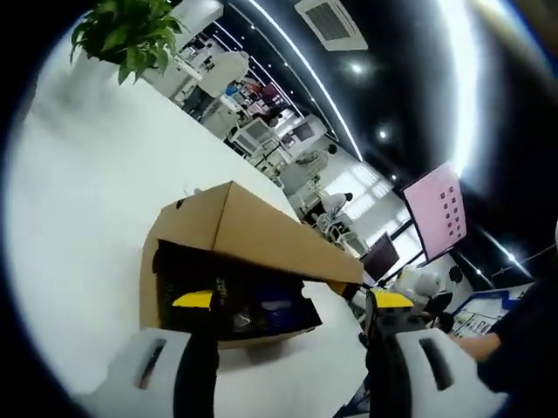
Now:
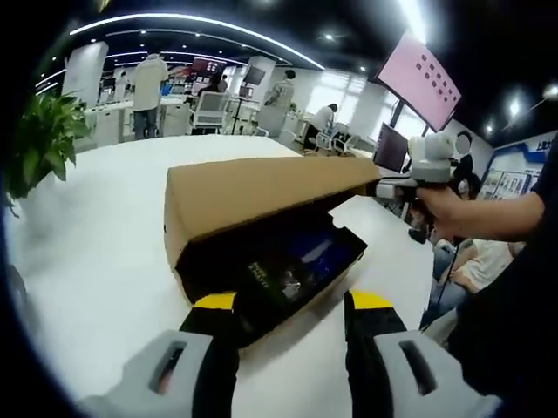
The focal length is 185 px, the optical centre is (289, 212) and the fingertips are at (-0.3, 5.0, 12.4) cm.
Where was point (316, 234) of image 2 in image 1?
[283, 292]
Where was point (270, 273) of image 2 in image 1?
[230, 297]
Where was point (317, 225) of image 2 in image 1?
[288, 286]
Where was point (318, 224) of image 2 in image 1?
[289, 284]
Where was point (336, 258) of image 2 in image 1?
[290, 320]
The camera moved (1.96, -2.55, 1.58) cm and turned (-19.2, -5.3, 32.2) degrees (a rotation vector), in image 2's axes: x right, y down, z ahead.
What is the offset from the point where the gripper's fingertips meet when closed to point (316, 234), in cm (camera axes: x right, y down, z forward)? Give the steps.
In image 1: (283, 292)
Lens distortion: too large to triangulate
Depth: about 34.3 cm
Right of the camera: about 5.1 cm
Down from the camera: about 4.2 cm
Offset = (right, down, depth) - fingertips = (5.1, 4.2, 34.3) - (-0.3, 5.0, 12.4) = (5.4, -0.8, 21.9) cm
If I closed now, would that point be between the fingertips? no
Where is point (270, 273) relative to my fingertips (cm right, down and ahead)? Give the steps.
In image 1: (230, 297)
Lens distortion: too large to triangulate
Depth: about 23.6 cm
Right of the camera: about -2.5 cm
Down from the camera: about 8.2 cm
Offset = (right, down, depth) - fingertips = (-2.5, 8.2, 23.6) - (-0.3, 5.0, 12.4) = (-2.2, 3.2, 11.2) cm
If I closed now, would that point be between the fingertips? no
